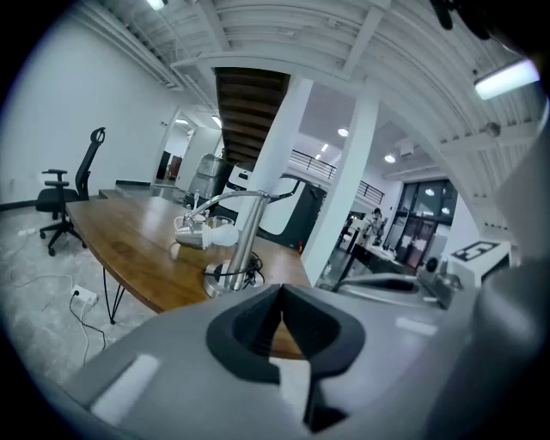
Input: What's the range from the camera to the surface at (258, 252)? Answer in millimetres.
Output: Maybe 589 mm.
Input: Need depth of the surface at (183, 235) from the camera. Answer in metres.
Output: Somewhere near 0.223 m.
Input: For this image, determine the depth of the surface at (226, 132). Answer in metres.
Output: It's about 2.548 m away.
